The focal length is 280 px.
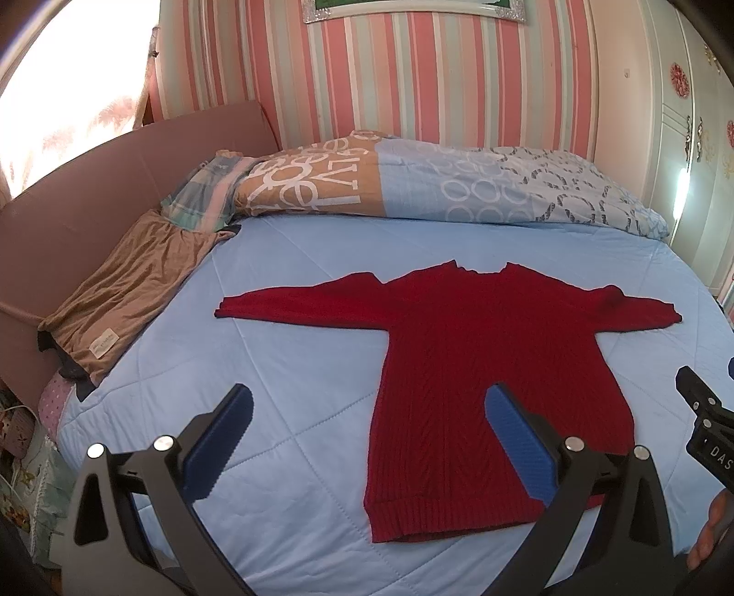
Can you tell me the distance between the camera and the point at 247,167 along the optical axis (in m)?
1.046

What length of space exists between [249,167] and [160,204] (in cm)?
41.9

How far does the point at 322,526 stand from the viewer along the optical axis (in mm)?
258

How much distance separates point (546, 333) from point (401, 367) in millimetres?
288

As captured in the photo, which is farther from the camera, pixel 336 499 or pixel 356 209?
pixel 356 209

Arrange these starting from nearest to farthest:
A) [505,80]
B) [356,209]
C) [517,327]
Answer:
[517,327]
[356,209]
[505,80]

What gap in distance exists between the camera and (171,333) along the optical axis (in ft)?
1.757

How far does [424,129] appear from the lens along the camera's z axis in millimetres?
1490

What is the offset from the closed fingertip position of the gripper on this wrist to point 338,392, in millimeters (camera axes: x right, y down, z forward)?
(-45, 105, 286)

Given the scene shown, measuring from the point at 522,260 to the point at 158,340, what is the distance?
920mm

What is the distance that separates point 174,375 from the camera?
1.437 feet

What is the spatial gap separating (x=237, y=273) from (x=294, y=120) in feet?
4.661

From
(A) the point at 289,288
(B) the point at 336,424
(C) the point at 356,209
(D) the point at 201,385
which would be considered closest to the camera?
(B) the point at 336,424

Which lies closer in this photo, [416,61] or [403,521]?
[403,521]

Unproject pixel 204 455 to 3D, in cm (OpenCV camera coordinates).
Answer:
(-5.2, 4.9, 6.9)

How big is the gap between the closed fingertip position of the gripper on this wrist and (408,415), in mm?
269

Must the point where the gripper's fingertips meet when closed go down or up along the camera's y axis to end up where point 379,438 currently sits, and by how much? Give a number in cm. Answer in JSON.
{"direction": "down", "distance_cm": 14.4}

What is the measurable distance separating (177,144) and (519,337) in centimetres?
145.9

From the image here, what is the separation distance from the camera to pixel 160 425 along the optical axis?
0.349 meters

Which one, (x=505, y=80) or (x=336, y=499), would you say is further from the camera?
(x=505, y=80)

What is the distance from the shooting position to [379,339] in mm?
496

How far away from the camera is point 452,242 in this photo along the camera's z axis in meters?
0.748

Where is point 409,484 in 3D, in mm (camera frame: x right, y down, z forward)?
(50, 220, 284)

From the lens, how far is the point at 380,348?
0.481 meters

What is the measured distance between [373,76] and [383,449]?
1839mm

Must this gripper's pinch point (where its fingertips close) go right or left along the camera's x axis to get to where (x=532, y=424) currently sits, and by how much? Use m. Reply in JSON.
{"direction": "right", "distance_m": 0.055}

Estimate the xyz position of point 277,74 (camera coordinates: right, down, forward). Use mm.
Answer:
(-596, -1491, 1341)
